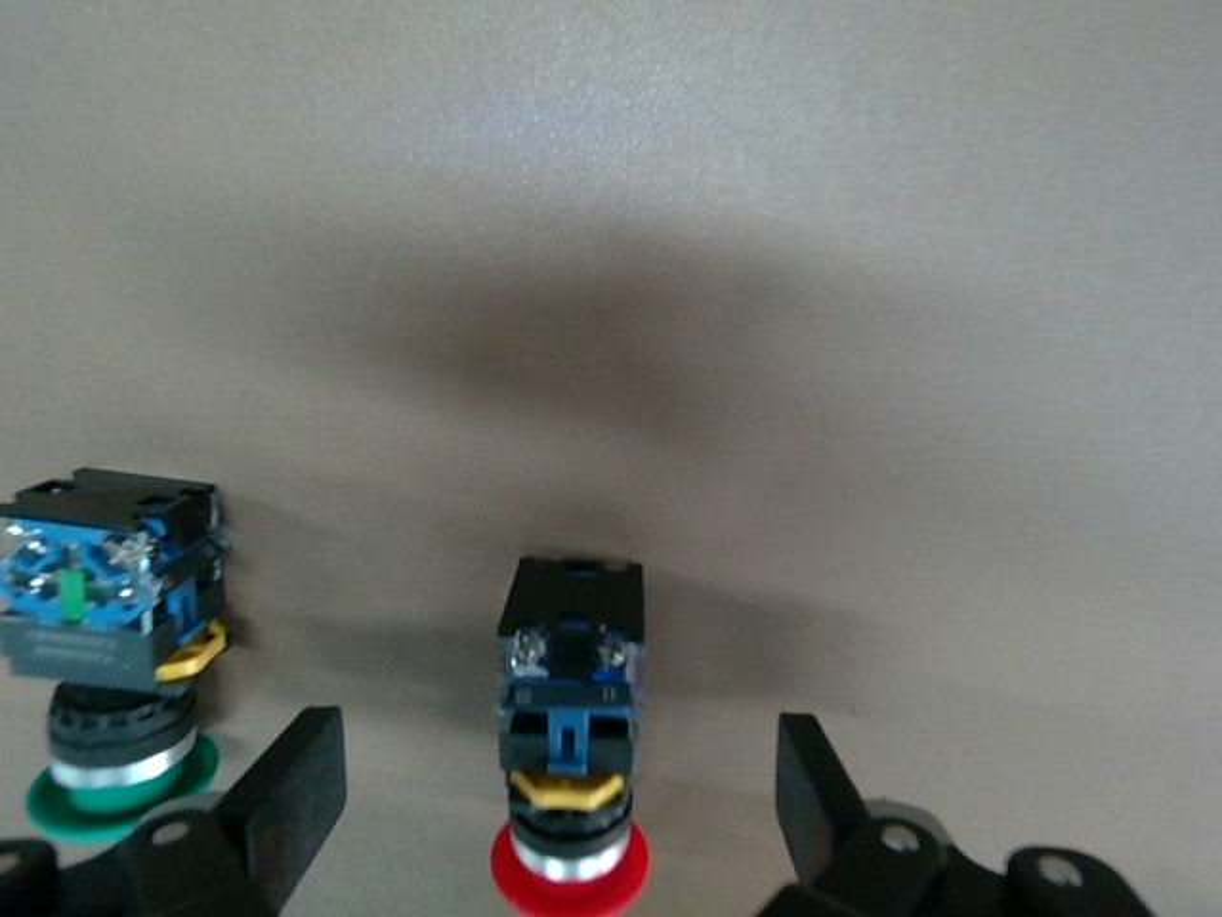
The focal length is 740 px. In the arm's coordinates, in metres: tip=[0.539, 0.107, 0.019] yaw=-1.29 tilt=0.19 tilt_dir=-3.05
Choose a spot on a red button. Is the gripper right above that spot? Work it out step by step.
Red button: at (568, 767)
Going straight down, the gripper lands at: (567, 730)
Gap right in the picture: about 0.001 m
Gap up in the picture: about 0.001 m
Picture right, in the arm's axes = (cos(yaw), sin(yaw)) = (cos(-1.29), sin(-1.29)) = (0.277, -0.961)
Picture up, in the arm's axes = (-sin(yaw), cos(yaw)) = (0.961, 0.277)
Move = gap right * picture right + gap up * picture up = 0.001 * (0.277, -0.961) + 0.001 * (0.961, 0.277) = (0.001, -0.001) m
New position = tip + move = (0.539, 0.107) + (0.001, -0.001) = (0.540, 0.106) m
Distance to move = sqrt(0.001^2 + (-0.001)^2) = 0.001 m
Lined up (within 0.02 m)? 0.001 < 0.02, so yes
